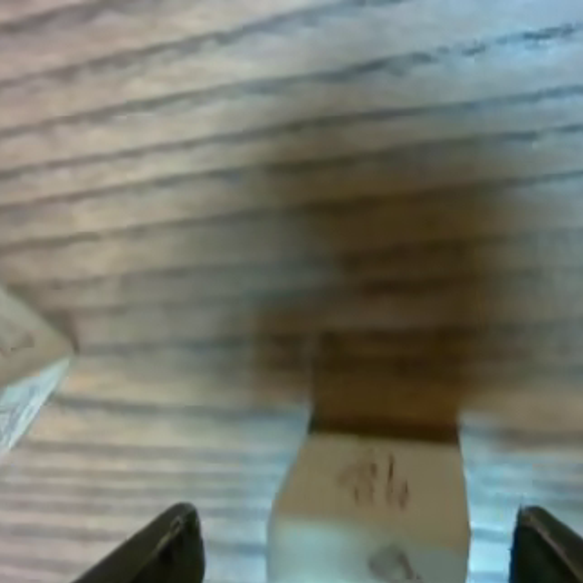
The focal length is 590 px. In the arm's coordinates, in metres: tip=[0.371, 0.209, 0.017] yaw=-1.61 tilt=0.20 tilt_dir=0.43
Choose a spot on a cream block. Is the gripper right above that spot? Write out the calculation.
Cream block: pixel (372, 542)
Going straight down, the gripper lands at: (352, 538)
Offset right in the picture ≈ 0.004 m
Offset up in the picture ≈ 0.006 m
Picture right, in the arm's axes = (cos(yaw), sin(yaw)) = (cos(-1.61), sin(-1.61)) = (-0.039, -0.999)
Picture up, in the arm's axes = (-sin(yaw), cos(yaw)) = (0.999, -0.039)
Move = offset right · picture right + offset up · picture up = 0.004 · (-0.039, -0.999) + 0.006 · (0.999, -0.039) = (0.006, -0.004) m
Goal = tip + move = (0.371, 0.209) + (0.006, -0.004) = (0.377, 0.205) m
Length of the move = √(0.006² + (-0.004)²) = 0.007 m
Lined up (within 0.02 m)? 0.007 < 0.02, so yes
